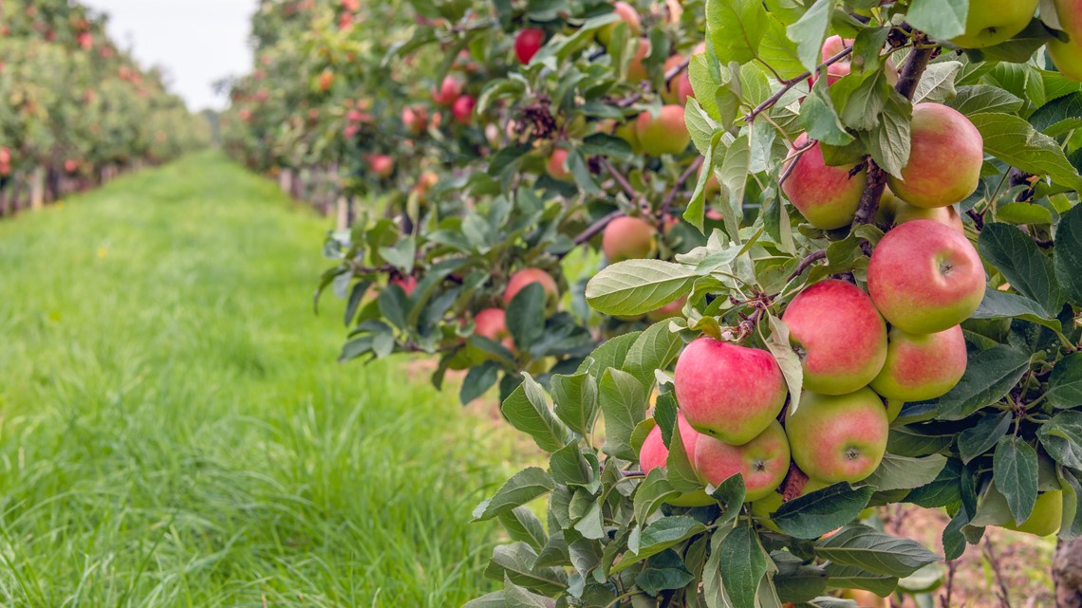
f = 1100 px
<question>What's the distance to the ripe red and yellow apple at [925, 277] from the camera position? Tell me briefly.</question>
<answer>660 mm, roughly.</answer>
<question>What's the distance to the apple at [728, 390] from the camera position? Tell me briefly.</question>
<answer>682 mm, roughly.</answer>
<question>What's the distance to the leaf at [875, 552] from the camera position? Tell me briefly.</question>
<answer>830 mm, roughly.</answer>
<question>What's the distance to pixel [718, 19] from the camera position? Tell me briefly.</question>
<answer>707 mm, roughly.</answer>
